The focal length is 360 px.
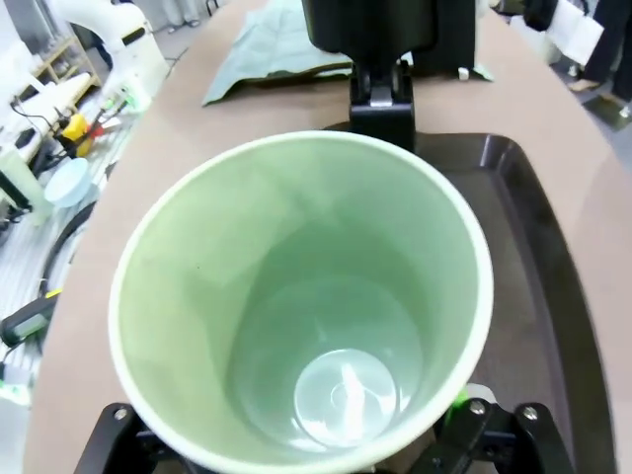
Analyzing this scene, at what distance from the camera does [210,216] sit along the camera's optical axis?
0.12 meters

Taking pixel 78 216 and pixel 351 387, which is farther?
pixel 78 216

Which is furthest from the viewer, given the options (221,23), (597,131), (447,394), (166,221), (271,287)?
(221,23)

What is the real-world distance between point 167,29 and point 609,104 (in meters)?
4.32

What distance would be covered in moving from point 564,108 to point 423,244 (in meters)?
0.37

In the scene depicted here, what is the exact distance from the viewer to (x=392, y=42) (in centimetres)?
14.8

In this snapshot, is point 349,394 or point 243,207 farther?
point 349,394

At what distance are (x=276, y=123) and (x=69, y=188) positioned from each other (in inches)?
18.41

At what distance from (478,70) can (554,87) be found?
105 millimetres

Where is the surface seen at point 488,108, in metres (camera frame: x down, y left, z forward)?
(-0.148, -0.181, 0.339)

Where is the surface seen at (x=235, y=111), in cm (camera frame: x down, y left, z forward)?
(-16.2, 10.2, 40.3)

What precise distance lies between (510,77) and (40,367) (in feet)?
1.99

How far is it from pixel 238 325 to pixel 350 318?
5.2cm

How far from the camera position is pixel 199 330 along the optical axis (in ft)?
0.40

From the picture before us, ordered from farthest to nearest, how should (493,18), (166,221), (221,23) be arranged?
(221,23)
(493,18)
(166,221)

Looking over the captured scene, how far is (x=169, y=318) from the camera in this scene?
107mm

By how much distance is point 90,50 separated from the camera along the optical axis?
3.74 meters

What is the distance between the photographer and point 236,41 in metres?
0.53

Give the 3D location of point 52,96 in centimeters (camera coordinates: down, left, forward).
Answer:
(-47.2, 84.8, 83.9)

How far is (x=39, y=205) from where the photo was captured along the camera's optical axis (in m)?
0.56

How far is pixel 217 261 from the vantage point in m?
0.12

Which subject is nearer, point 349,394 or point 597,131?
point 349,394

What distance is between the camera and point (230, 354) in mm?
135
